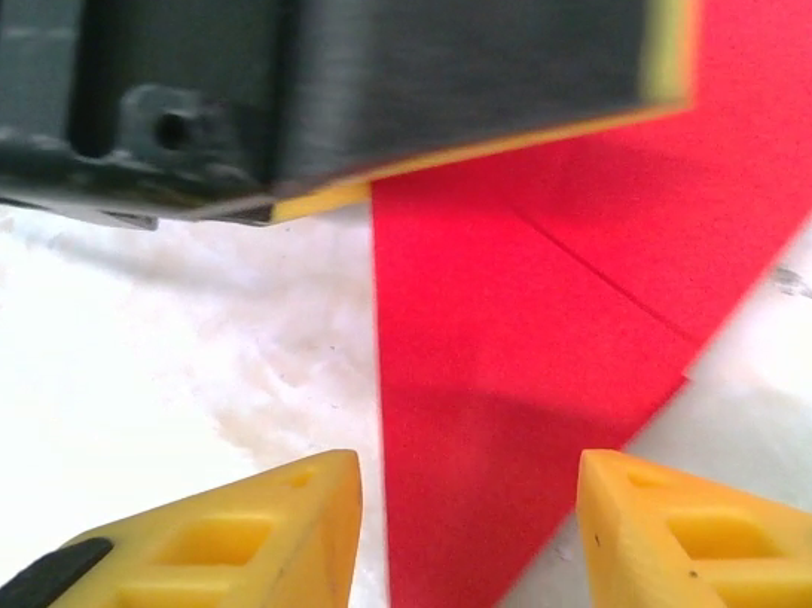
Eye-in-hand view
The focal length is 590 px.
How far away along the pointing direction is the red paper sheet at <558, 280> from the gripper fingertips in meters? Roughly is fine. 0.06
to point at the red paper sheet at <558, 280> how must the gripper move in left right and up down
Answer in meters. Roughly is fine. right: 0.02, up: 0.00
